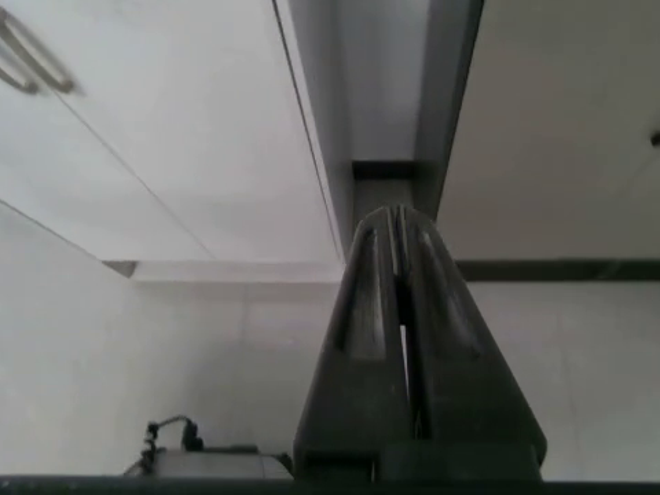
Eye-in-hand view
**how far away is the point at [106, 388] from the point at [640, 385]
A) 81.9 cm B) 199.5 cm C) 127.8 cm D) 311.4 cm**
C)

**does the camera sit more than 70 cm from the point at [395, 183]
A) Yes B) No**
A)

**Is the point at [640, 385] more than 200 cm from where the picture was taken?
A) No B) Yes**
A)

